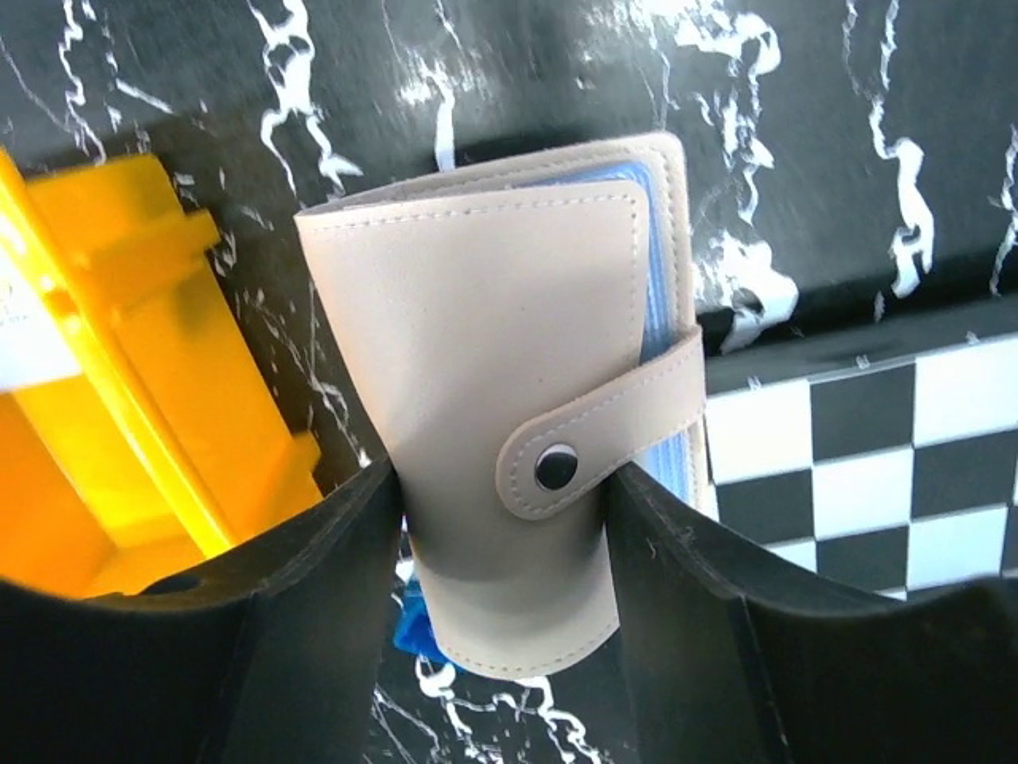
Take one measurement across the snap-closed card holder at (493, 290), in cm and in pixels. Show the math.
Real span ~ 6.7 cm
Edge pixels: (388, 450), (702, 367)
Span in the image = sqrt((702 - 388)**2 + (450 - 367)**2) = 325 px
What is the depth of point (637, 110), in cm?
19.3
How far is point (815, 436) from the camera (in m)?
0.222
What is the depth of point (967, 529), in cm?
24.0
